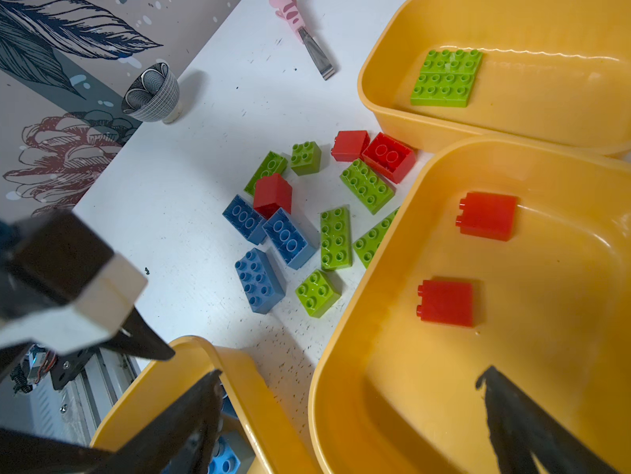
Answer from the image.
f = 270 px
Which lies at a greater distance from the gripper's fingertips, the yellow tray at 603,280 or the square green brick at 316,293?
the yellow tray
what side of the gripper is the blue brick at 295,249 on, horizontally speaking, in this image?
left
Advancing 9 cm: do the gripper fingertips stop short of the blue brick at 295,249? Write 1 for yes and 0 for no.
1
